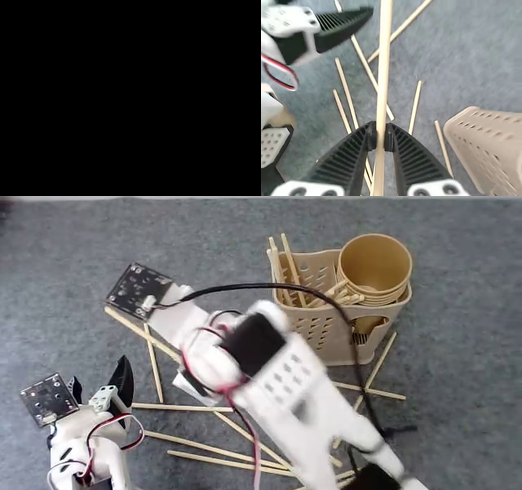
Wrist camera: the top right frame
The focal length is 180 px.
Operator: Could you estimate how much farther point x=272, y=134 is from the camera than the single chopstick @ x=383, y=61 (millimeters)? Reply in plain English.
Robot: Looks like 130 millimetres.
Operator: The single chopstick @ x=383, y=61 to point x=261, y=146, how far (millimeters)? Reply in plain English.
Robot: About 229 millimetres apart.
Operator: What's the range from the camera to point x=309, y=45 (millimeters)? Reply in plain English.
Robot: Roughly 149 millimetres from the viewpoint.
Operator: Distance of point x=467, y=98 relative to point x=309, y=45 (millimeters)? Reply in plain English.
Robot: Looks like 248 millimetres.
